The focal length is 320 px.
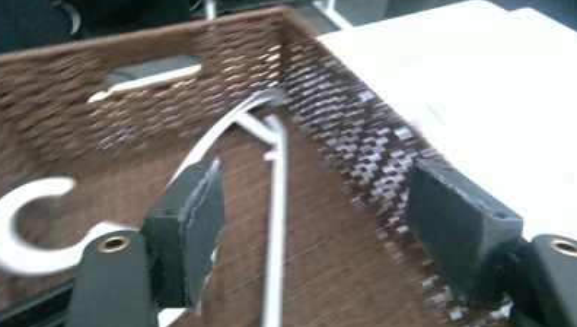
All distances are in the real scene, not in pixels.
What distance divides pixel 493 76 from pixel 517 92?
0.042 metres

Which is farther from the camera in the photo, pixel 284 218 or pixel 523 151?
pixel 523 151

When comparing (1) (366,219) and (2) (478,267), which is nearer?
(2) (478,267)

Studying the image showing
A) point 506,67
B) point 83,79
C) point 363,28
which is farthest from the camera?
point 363,28

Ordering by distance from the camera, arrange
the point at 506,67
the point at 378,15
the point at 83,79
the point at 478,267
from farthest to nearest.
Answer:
the point at 378,15 → the point at 506,67 → the point at 83,79 → the point at 478,267

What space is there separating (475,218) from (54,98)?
0.309 metres

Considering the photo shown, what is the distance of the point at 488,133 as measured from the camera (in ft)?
1.288

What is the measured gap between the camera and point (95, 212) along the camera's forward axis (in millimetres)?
283

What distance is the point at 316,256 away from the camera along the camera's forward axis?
0.272 m

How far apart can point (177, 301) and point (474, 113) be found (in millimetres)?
448

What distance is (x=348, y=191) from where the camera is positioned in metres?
0.312

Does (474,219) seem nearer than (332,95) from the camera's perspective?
Yes

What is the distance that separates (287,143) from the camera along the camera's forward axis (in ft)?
1.141

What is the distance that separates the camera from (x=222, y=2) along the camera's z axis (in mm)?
1942

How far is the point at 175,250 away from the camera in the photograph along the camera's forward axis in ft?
0.228

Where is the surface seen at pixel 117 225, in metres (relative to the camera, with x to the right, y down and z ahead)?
(-0.150, 0.054, 0.276)

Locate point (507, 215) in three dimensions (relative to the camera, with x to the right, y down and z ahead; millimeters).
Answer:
(47, 11, 68)

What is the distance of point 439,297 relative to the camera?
245mm

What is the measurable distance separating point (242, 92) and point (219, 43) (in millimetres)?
68

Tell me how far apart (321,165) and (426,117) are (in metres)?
0.170

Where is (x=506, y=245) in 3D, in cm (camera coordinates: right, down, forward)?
(4.7, 1.8, 6.8)

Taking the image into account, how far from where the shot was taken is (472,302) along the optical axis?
0.073 m

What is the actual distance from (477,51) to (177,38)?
18.74 inches
